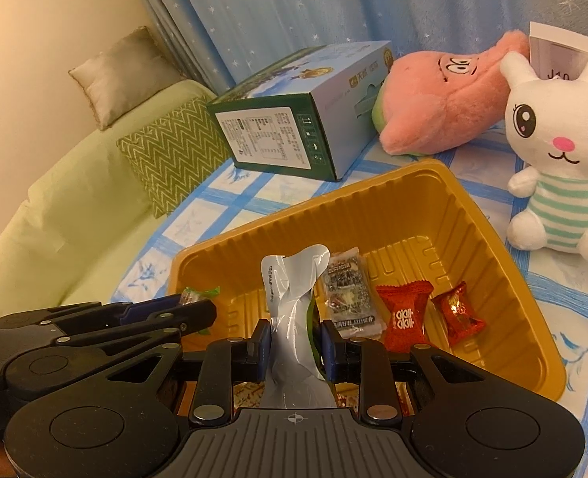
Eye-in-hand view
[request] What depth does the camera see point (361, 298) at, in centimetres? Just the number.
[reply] 22.9
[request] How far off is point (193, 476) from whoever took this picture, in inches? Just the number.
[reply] 1.4
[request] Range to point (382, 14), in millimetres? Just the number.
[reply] 490
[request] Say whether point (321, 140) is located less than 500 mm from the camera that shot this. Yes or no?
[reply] Yes
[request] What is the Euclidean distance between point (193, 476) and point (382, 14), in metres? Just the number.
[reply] 0.732
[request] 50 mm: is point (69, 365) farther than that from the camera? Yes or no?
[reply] Yes
